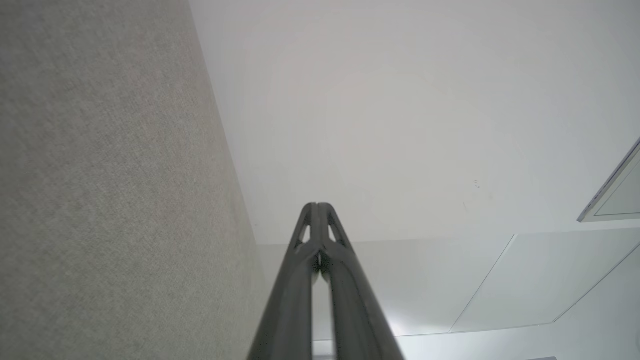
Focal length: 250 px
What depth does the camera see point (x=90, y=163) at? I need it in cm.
Point (x=90, y=163) sits about 15.6cm away.
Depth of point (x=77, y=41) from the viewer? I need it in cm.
About 14.9cm from the camera.
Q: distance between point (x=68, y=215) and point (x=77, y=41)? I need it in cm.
~11.0cm
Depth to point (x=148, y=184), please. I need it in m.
0.209m.
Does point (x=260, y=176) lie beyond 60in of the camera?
No
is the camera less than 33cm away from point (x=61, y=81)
Yes
